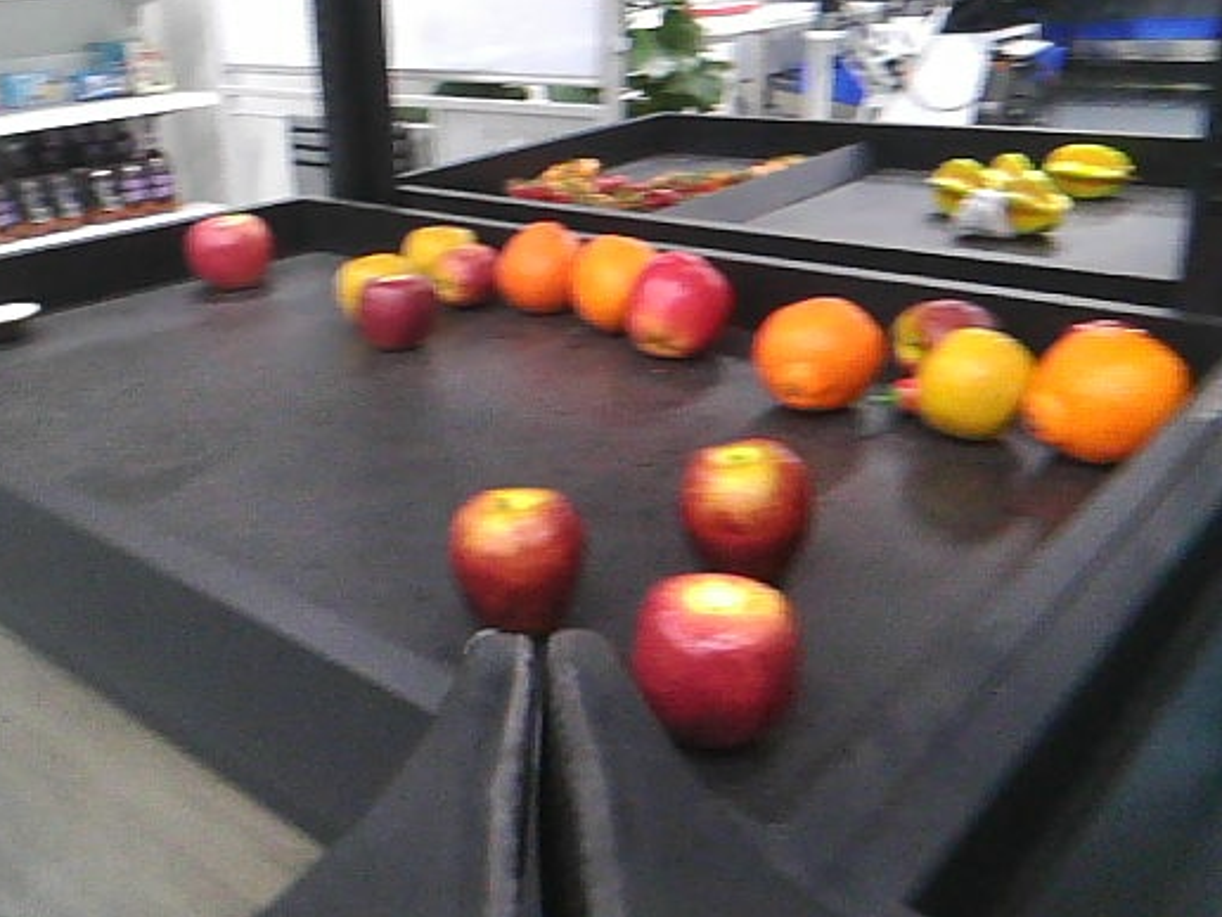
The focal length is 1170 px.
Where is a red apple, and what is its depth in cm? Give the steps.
Location: (680, 297)
Edges: (655, 354), (703, 259)
Size in the image = √((703 - 655)² + (354 - 259)²) = 106 px
Physical size ≈ 9.6 cm
Distance from the camera = focal length · physical size / size in the image = 1170 · 9.6 / 106 = 106.0 cm
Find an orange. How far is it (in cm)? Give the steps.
Location: (818, 351)
Edges: (751, 353), (886, 353)
Size in the image = 886 - 751 = 135 px
Physical size ≈ 10.3 cm
Distance from the camera = focal length · physical size / size in the image = 1170 · 10.3 / 135 = 89.3 cm
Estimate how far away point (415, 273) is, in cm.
117.5
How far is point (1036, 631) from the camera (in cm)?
50.3
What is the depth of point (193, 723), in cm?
59.8
